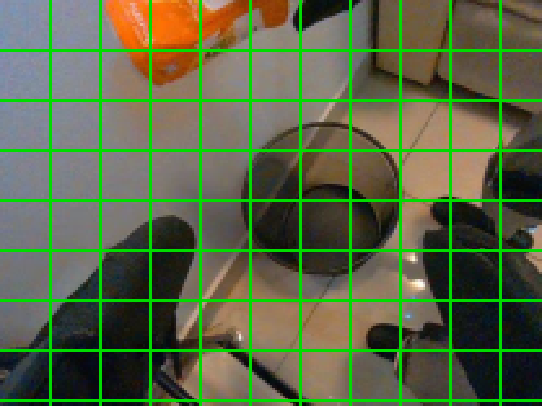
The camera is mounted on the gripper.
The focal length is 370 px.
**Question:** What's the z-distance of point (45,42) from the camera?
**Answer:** Looks like 28.3 cm.

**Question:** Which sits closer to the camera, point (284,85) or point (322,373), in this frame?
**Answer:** Point (284,85), I think.

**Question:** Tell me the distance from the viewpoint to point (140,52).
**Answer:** Depth: 22.3 cm.

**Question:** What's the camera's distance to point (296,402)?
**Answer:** Looks like 66.7 cm.

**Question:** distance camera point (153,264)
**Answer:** It's about 7.8 cm away.

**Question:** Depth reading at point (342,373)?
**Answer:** 71.4 cm.

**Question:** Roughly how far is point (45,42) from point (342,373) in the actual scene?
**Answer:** Straight line: 70.3 cm.

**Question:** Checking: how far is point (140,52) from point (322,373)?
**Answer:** I get 68.3 cm.

